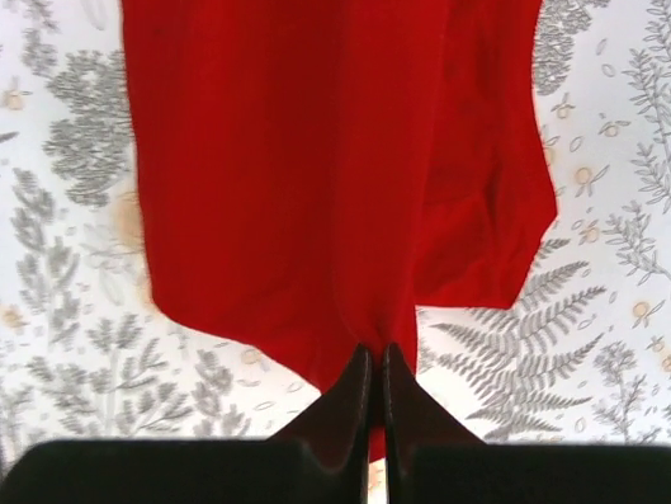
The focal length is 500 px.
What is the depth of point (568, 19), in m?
0.246
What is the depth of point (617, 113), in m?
0.259
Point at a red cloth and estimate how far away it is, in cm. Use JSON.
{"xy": [311, 165], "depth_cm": 23.7}
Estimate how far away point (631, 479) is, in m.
0.032
